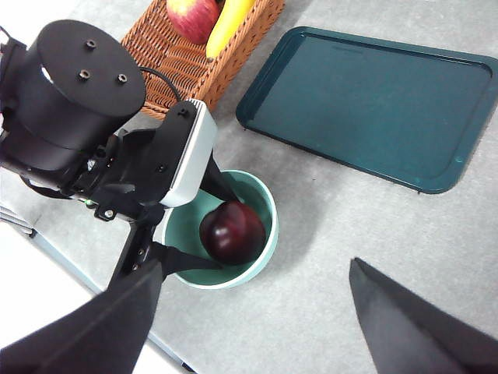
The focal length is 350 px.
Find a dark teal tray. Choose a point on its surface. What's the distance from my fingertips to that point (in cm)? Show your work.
Where the fingertips would meet: at (258, 270), depth ≈ 12.3 cm
Dark teal tray: at (365, 102), depth ≈ 39.5 cm
Forward = object depth - fingertip depth = 39.5 - 12.3 = 27.2 cm
Right of the fingertips ≈ 12.3 cm
Down from the fingertips ≈ -12.3 cm
Distance = √(forward² + right² + down²) = √(27.2² + 12.3² + (-12.3)²) = 32.3 cm
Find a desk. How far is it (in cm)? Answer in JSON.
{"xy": [334, 234], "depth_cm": 34.8}
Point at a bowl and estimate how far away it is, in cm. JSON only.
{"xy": [184, 227], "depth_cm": 34.1}
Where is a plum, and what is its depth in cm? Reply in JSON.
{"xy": [233, 232], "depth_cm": 30.3}
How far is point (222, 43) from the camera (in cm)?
45.9
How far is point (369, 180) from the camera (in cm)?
35.9
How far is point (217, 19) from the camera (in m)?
0.496
